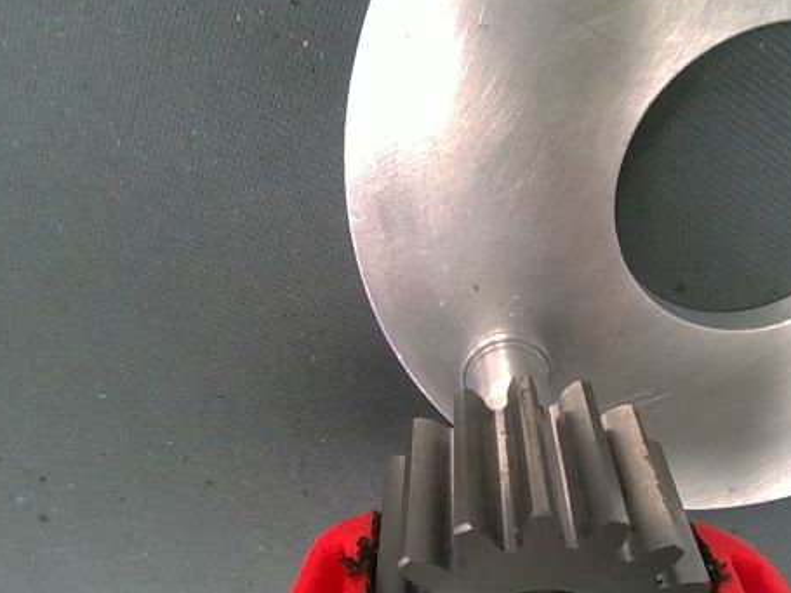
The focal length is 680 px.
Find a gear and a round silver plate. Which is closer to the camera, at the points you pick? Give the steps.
Gear: pixel (541, 567), depth: about 7.7 cm
Round silver plate: pixel (510, 72), depth: about 10.2 cm
Compare the depths: 7.7 < 10.2
Answer: gear
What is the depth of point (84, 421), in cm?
13.6
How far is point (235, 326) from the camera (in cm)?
12.6
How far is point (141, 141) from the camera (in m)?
0.108
